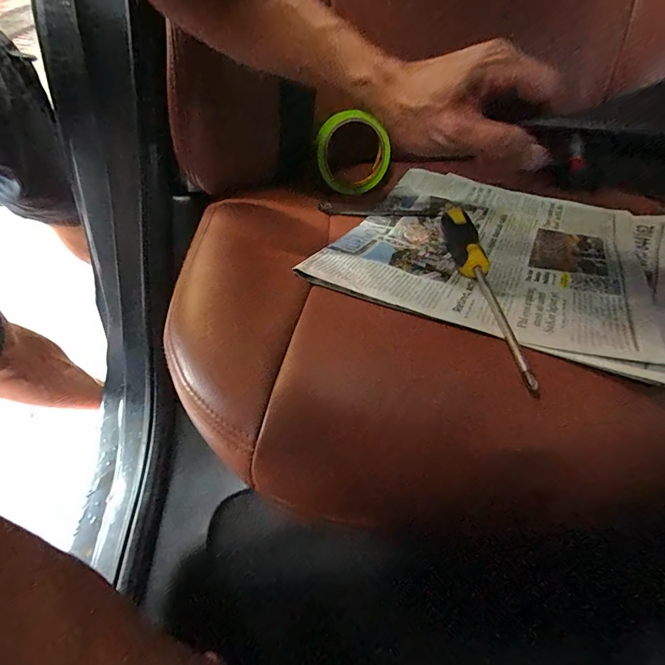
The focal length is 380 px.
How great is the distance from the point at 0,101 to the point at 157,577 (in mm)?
566

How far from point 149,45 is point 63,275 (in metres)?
0.678

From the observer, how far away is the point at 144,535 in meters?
0.401

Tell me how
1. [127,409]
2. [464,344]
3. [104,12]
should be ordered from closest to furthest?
[464,344], [104,12], [127,409]

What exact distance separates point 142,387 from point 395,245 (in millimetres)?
354

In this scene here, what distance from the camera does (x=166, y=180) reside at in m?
0.436

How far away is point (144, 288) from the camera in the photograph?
454 millimetres

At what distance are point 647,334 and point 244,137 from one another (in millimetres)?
440

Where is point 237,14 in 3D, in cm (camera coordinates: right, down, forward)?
(-7.3, -24.5, 29.3)

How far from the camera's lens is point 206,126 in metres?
0.427

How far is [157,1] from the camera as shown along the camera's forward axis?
0.293m

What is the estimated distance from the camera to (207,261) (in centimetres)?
35.3

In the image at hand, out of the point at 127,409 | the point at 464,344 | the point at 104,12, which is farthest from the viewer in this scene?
the point at 127,409

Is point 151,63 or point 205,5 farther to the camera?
point 151,63

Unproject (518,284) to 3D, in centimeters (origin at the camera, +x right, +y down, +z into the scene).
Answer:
(16.4, -4.2, 33.4)

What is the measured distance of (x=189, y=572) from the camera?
0.392 m

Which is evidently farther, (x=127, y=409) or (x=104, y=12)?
(x=127, y=409)

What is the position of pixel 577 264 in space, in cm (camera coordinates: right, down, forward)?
(23.6, -6.6, 36.5)

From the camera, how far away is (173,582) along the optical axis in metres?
0.383

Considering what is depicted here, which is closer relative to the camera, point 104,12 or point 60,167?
point 104,12

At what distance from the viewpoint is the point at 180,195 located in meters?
0.443

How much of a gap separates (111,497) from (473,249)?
48.6 cm

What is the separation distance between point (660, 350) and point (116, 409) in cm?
56.2
